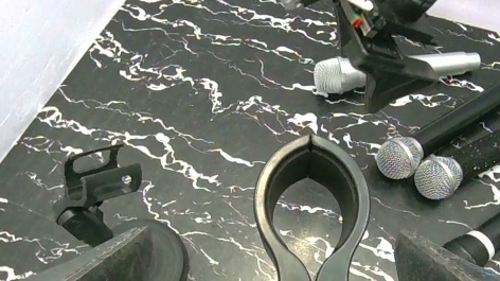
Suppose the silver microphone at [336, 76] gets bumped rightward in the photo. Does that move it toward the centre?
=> no
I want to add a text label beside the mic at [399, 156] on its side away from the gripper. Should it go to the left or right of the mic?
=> right
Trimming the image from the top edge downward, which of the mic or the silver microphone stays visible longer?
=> the mic
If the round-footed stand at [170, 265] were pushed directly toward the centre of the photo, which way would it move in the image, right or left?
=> right
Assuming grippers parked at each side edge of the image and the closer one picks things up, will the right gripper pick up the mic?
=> yes
